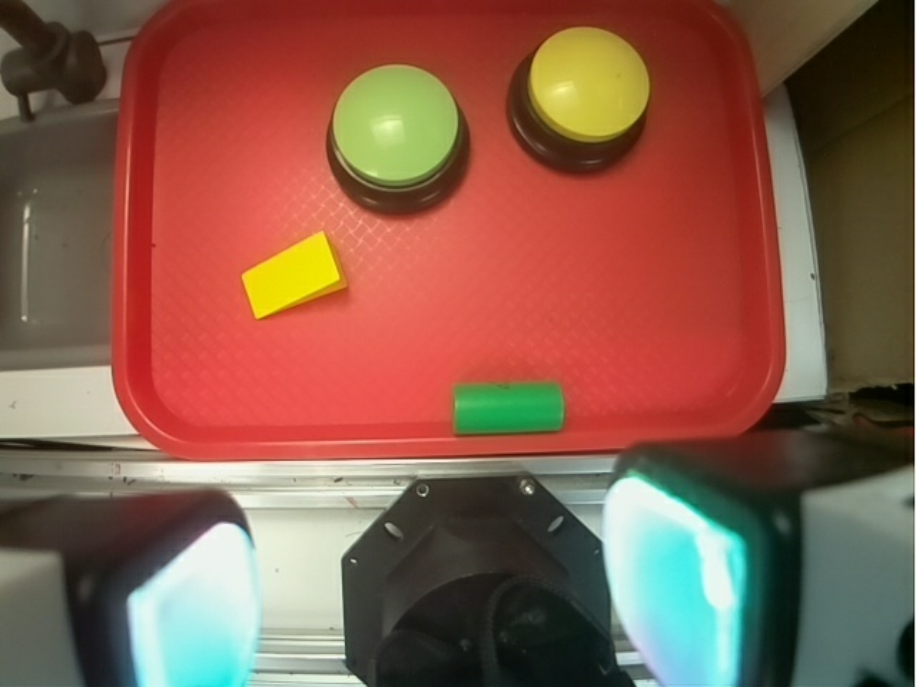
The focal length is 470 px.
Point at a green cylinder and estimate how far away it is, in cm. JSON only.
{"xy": [508, 407], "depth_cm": 26.7}
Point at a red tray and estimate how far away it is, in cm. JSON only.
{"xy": [646, 299], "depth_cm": 29.6}
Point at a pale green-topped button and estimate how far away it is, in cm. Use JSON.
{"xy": [398, 135], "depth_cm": 25.8}
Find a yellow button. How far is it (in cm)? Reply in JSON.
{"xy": [583, 90], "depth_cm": 26.0}
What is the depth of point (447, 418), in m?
0.290
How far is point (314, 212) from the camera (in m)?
0.296
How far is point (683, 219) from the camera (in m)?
0.300
